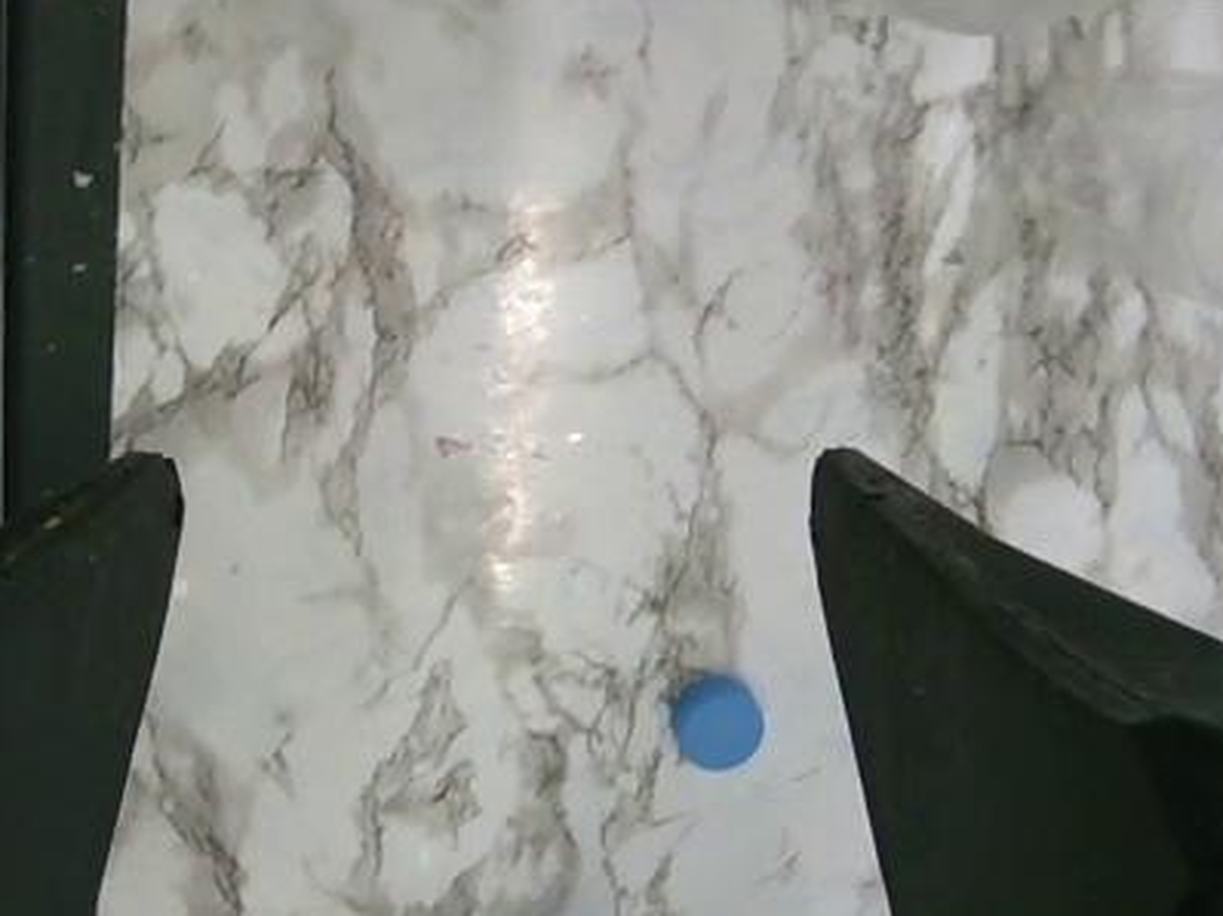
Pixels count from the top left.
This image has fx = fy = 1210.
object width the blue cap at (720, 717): 3cm
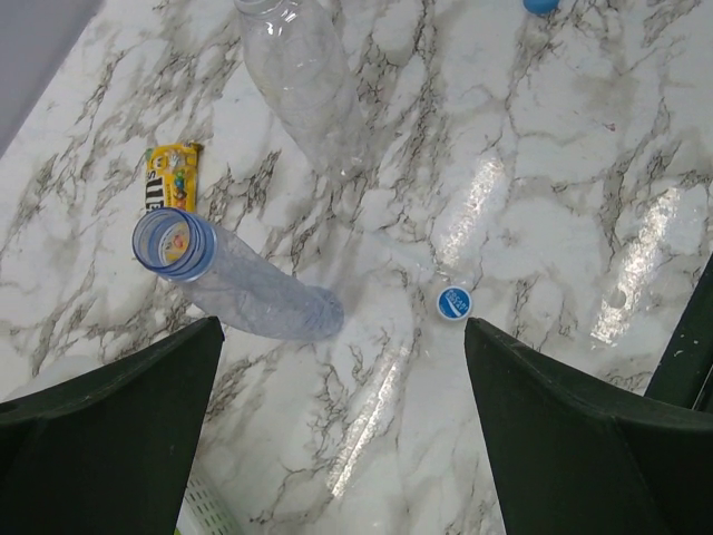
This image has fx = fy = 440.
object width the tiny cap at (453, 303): 3cm
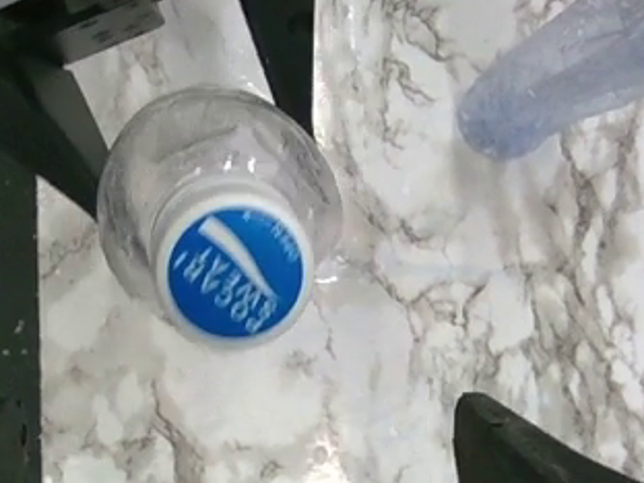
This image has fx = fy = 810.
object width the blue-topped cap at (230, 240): 3cm
